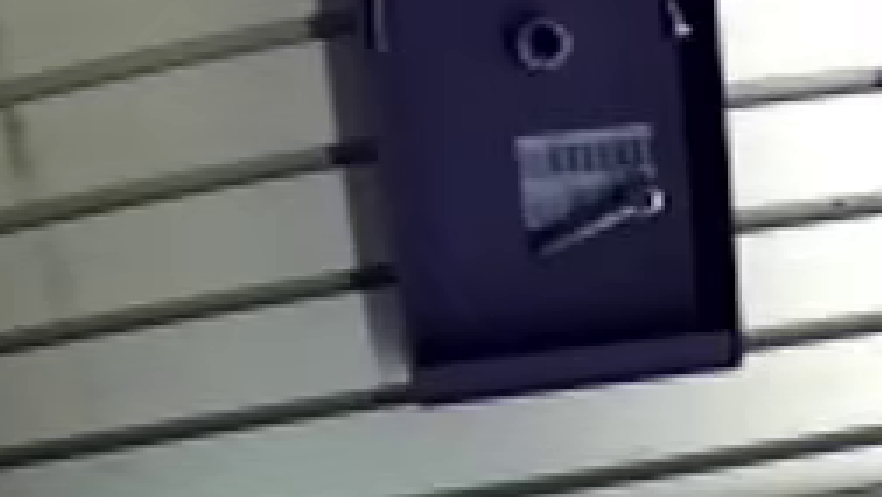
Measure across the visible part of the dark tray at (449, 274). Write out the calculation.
True span ≈ 13.1 cm
Opposite edges: (360, 122), (723, 88)
Apparent span = sqrt((723 - 360)^2 + (122 - 88)^2) = 365 px
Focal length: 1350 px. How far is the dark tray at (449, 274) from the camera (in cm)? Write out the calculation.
Distance from the camera = focal length * true span / apparent span = 1350 * 13.1 / 365 = 48.5 cm
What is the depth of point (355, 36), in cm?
48.1
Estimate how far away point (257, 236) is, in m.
0.510
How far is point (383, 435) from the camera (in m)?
0.546
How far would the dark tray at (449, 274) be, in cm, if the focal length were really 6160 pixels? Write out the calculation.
Distance from the camera = focal length * true span / apparent span = 6160 * 13.1 / 365 = 221.1 cm
